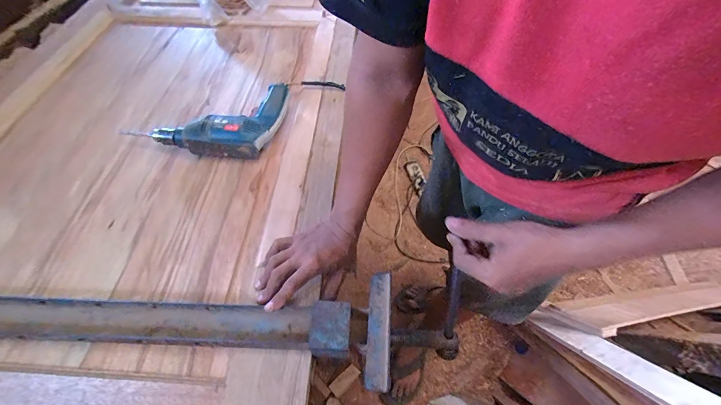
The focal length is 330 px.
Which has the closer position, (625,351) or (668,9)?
(668,9)

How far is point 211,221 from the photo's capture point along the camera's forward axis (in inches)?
22.76

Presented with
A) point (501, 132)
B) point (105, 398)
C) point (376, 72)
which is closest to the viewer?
point (501, 132)

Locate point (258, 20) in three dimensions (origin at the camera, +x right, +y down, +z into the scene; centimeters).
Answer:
(-30.9, -54.9, 99.3)

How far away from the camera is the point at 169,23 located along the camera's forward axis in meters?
1.03

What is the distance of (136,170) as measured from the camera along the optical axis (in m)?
0.65

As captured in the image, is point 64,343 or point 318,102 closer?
point 64,343

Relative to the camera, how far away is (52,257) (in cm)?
54.0

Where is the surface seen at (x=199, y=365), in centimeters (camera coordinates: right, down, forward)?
(-22.1, 22.4, 45.1)

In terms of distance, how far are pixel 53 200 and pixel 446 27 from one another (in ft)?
2.42

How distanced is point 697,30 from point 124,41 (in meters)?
1.24

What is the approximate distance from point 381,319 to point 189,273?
0.32 metres

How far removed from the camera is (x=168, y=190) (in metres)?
0.63

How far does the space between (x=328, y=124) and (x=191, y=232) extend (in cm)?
33.7

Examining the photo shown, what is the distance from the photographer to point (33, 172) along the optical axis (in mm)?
655

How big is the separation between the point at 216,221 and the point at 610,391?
3.209 ft

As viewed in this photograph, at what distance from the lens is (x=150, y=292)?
0.50 metres

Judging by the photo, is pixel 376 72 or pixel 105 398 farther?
pixel 105 398

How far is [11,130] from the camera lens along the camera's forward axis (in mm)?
723

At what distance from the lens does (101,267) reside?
1.745 feet

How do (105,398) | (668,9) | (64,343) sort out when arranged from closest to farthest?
(668,9) < (105,398) < (64,343)

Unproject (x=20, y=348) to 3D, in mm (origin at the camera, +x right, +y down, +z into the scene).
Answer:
(-480, 206, 464)

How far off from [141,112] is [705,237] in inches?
38.15
